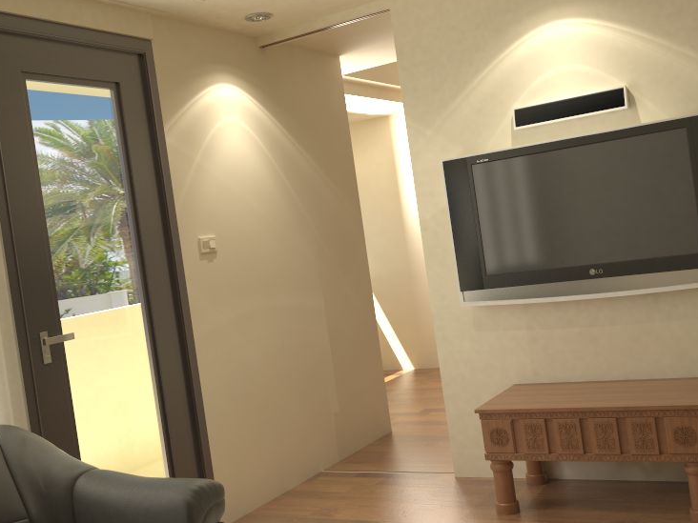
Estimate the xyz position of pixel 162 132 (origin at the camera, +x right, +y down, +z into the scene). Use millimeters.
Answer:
(-924, -639, 4228)

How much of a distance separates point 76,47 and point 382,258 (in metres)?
4.88

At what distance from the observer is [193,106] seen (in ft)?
14.6

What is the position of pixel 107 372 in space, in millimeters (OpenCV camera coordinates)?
(-1082, 500, 3847)

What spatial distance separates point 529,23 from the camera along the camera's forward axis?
4108 millimetres

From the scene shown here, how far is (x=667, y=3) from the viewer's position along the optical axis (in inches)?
148

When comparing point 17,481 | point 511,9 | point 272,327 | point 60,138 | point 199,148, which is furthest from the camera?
point 272,327

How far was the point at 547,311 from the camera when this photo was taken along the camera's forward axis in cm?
420

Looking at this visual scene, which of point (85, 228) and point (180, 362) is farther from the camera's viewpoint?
point (180, 362)

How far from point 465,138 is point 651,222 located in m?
1.05

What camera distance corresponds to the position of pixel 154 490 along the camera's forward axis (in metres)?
2.77

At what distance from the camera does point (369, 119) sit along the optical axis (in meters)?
8.30

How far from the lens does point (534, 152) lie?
13.3 feet

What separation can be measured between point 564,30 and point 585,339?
151cm

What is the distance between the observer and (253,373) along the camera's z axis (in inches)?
182

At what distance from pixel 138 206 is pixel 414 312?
4.56 m

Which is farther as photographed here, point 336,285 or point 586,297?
point 336,285

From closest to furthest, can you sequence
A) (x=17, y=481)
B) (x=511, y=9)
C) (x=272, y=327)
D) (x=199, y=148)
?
(x=17, y=481)
(x=511, y=9)
(x=199, y=148)
(x=272, y=327)

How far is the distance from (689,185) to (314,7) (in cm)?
213

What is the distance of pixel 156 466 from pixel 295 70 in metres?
2.56

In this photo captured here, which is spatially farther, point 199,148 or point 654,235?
point 199,148

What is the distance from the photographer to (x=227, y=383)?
14.6ft

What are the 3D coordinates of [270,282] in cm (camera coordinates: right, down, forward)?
(-45, 12, 484)
